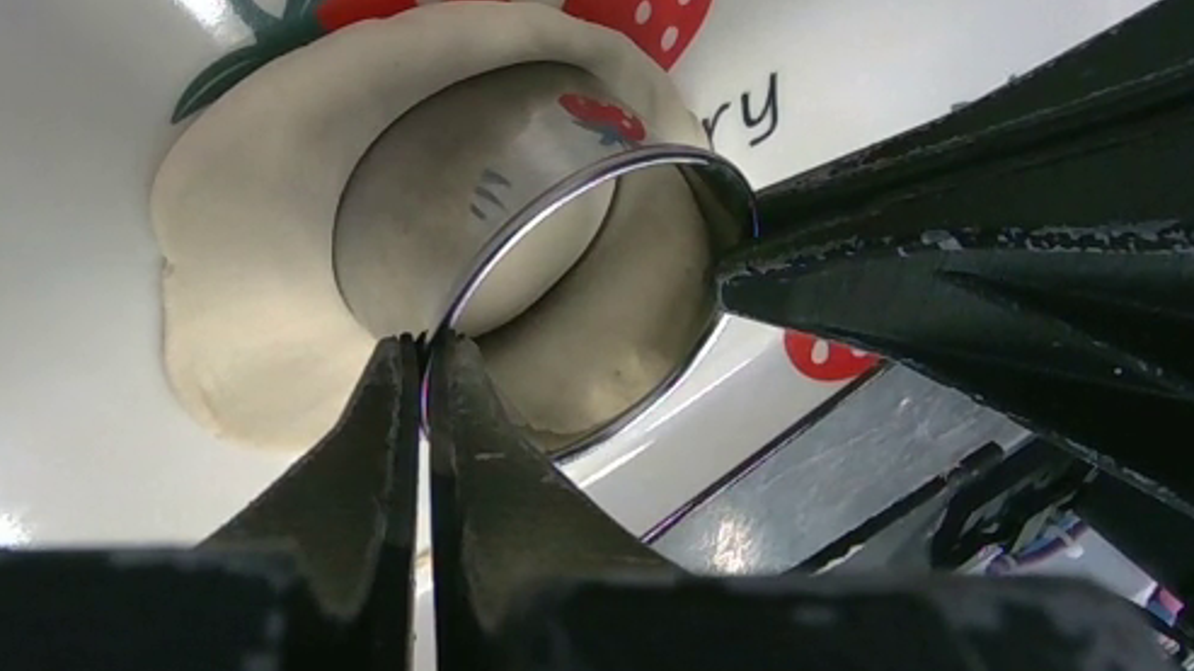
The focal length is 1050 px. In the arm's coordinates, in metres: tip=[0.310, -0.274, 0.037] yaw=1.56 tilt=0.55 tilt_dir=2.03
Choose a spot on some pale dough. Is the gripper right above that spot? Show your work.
Pale dough: pixel (270, 345)
Going straight down, the gripper lands at: (377, 293)
Offset right in the image ≈ -0.014 m
Offset up in the image ≈ -0.015 m
Image right, in the arm's axes = (cos(yaw), sin(yaw)) = (cos(1.56), sin(1.56)) = (0.011, 1.000)
Image up, in the arm's axes = (-sin(yaw), cos(yaw)) = (-1.000, 0.011)
Move = offset right × image right + offset up × image up = -0.014 × (0.011, 1.000) + (-0.015) × (-1.000, 0.011) = (0.015, -0.014) m
New position = tip + move = (0.310, -0.274) + (0.015, -0.014) = (0.325, -0.288) m
Length of the move = √(0.015² + (-0.014)²) = 0.021 m
Lined up (within 0.02 m)? 0.021 ≥ 0.02, so no
